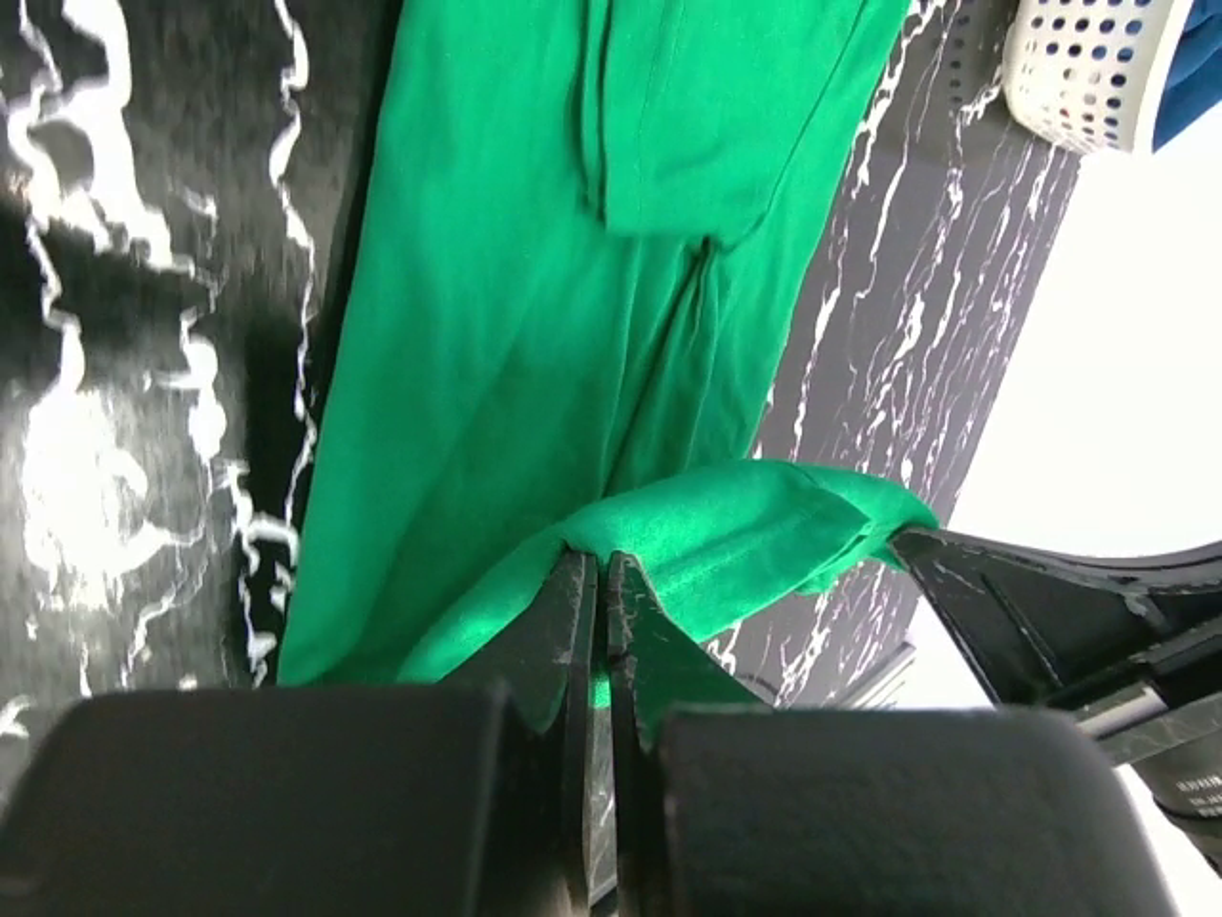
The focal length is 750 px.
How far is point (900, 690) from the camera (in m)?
0.877
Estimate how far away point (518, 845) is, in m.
0.050
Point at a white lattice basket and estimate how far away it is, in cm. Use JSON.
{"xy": [1089, 77], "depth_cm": 38.1}
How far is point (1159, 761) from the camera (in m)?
0.256
